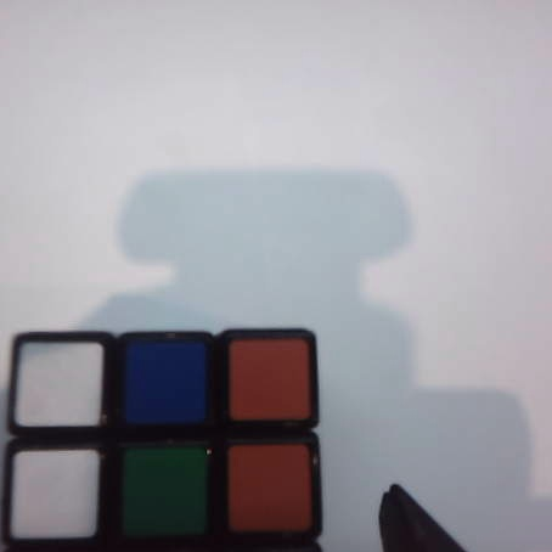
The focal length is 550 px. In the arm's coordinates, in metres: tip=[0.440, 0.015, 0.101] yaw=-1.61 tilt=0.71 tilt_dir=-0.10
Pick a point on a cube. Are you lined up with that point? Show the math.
Cube: pixel (164, 451)
Spot straight below the gripper: (180, 499)
Gap right in the picture ≈ -0.002 m
Gap up in the picture ≈ 0.008 m
Picture right, in the arm's axes = (cos(yaw), sin(yaw)) = (cos(-1.61), sin(-1.61)) = (-0.039, -0.999)
Picture up, in the arm's axes = (-sin(yaw), cos(yaw)) = (0.999, -0.039)
Move = gap right × picture right + gap up × picture up = -0.002 × (-0.039, -0.999) + 0.008 × (0.999, -0.039) = (0.008, 0.002) m
Goal = tip + move = (0.440, 0.015) + (0.008, 0.002) = (0.448, 0.017) m
Length of the move = √(0.008² + 0.002²) = 0.008 m
Lined up (within 0.02 m)? 0.008 < 0.02, so yes
